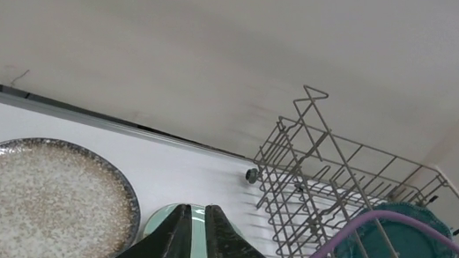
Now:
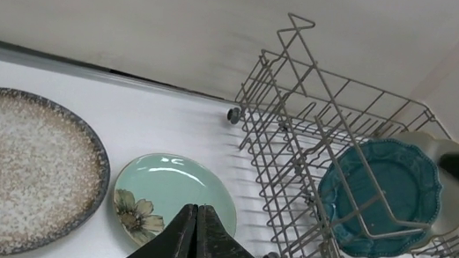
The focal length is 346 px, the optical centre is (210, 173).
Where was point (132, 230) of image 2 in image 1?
out of view
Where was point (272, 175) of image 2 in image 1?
[289, 234]
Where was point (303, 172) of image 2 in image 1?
[319, 232]
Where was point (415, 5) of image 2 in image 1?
[421, 82]
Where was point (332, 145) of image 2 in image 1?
[347, 207]
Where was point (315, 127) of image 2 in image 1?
[330, 188]
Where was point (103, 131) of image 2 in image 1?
[135, 181]
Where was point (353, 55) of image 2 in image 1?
[365, 124]
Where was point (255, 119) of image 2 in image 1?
[273, 180]
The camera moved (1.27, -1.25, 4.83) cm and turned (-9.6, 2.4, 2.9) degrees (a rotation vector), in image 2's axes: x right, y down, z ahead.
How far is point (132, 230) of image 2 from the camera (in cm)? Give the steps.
In image 1: out of view, so can't triangulate
Depth by eye: about 47.1 cm
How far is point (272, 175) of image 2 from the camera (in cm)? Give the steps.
In image 1: (289, 234)
Lens distortion: small
Corrected for the turn = (289, 234) rotated by (9.6, -2.4, -2.9) degrees = (274, 172)
Parallax in y = 172 - 175 = -3 px, too small to triangulate
Depth by eye: about 68.1 cm
